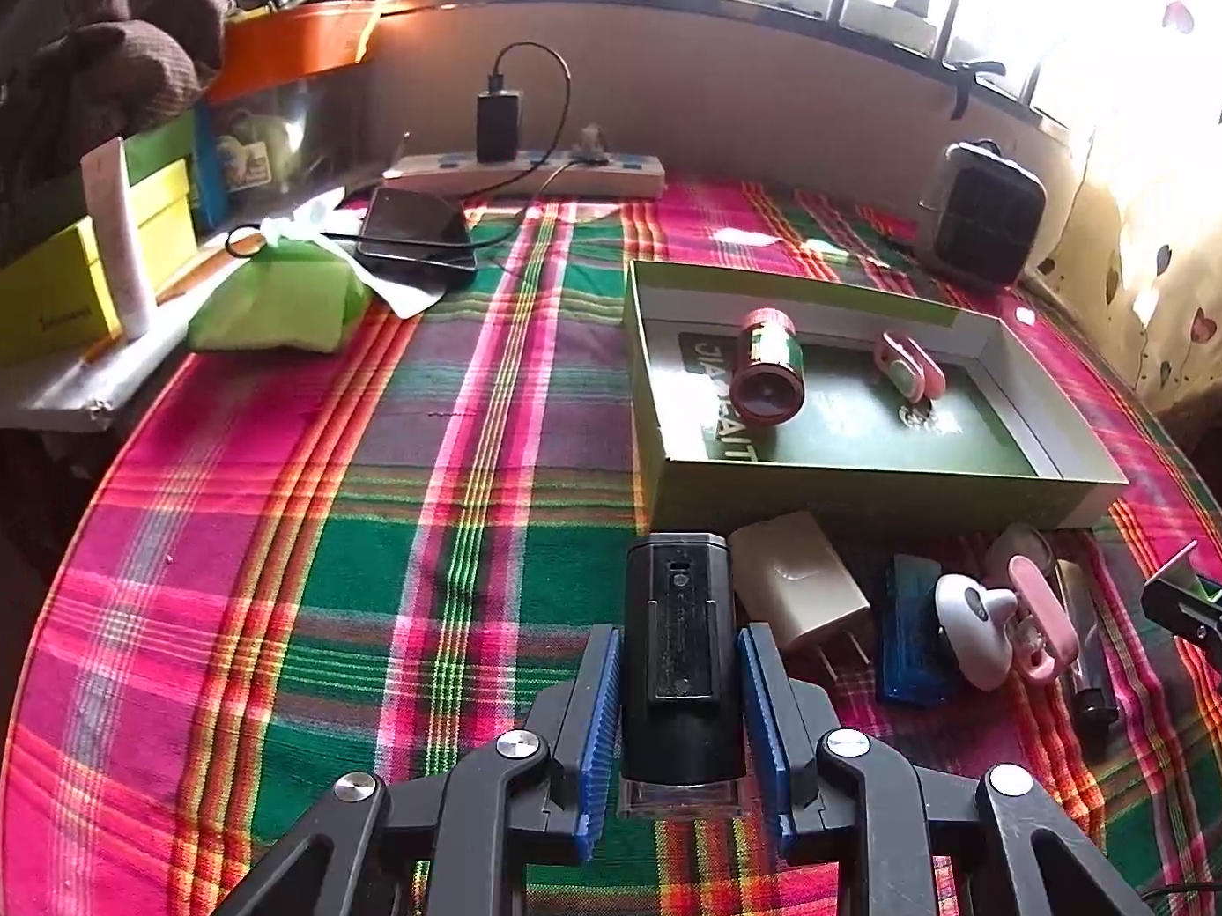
**Question:** Planning a pinch grasp: is the red-capped bottle narrower than the 1 centimetre finger gap? (yes/no)
**Answer:** No.

**Question:** Identify whichever of the green open box and the red-capped bottle lies farther from the camera.
**Answer:** The red-capped bottle.

**Question:** From where this photo was taken, how far away is the phone, in centimetres? A rough figure will do. Write numbers in words.
**Answer:** Twenty-eight centimetres.

**Question:** Which is nearer in depth, the green pouch or the pink clip?
**Answer:** The green pouch.

